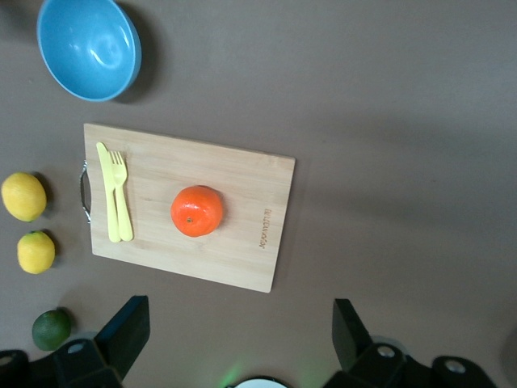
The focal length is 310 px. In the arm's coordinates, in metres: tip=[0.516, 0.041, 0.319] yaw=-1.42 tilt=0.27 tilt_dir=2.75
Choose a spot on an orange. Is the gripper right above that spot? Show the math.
Orange: at (196, 209)
Where the gripper would land: (284, 172)
Offset right in the picture: about -0.120 m
Offset up in the picture: about -0.043 m
Picture right, in the arm's axes = (cos(yaw), sin(yaw)) = (cos(-1.42), sin(-1.42)) = (0.150, -0.989)
Picture up, in the arm's axes = (-sin(yaw), cos(yaw)) = (0.989, 0.150)
Move = offset right * picture right + offset up * picture up = -0.120 * (0.150, -0.989) + (-0.043) * (0.989, 0.150) = (-0.061, 0.112) m
Goal = tip + move = (0.516, 0.041) + (-0.061, 0.112) = (0.455, 0.153) m
Distance to move = sqrt((-0.061)^2 + 0.112^2) = 0.128 m
Lined up (within 0.02 m)? 0.128 >= 0.02, so no
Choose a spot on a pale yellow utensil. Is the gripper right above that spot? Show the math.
Pale yellow utensil: at (119, 169)
Where the gripper would land: (284, 172)
Offset right in the picture: about -0.261 m
Offset up in the picture: about 0.002 m
Picture right, in the arm's axes = (cos(yaw), sin(yaw)) = (cos(-1.42), sin(-1.42)) = (0.150, -0.989)
Picture up, in the arm's axes = (-sin(yaw), cos(yaw)) = (0.989, 0.150)
Move = offset right * picture right + offset up * picture up = -0.261 * (0.150, -0.989) + 0.002 * (0.989, 0.150) = (-0.037, 0.258) m
Goal = tip + move = (0.516, 0.041) + (-0.037, 0.258) = (0.479, 0.299) m
Distance to move = sqrt((-0.037)^2 + 0.258^2) = 0.261 m
Lined up (within 0.02 m)? 0.261 >= 0.02, so no
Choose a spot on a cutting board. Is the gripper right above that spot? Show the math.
Cutting board: at (237, 255)
Where the gripper would land: (284, 172)
Offset right in the picture: about -0.078 m
Offset up in the picture: about -0.145 m
Picture right, in the arm's axes = (cos(yaw), sin(yaw)) = (cos(-1.42), sin(-1.42)) = (0.150, -0.989)
Picture up, in the arm's axes = (-sin(yaw), cos(yaw)) = (0.989, 0.150)
Move = offset right * picture right + offset up * picture up = -0.078 * (0.150, -0.989) + (-0.145) * (0.989, 0.150) = (-0.155, 0.055) m
Goal = tip + move = (0.516, 0.041) + (-0.155, 0.055) = (0.361, 0.096) m
Distance to move = sqrt((-0.155)^2 + 0.055^2) = 0.164 m
Lined up (within 0.02 m)? 0.164 >= 0.02, so no
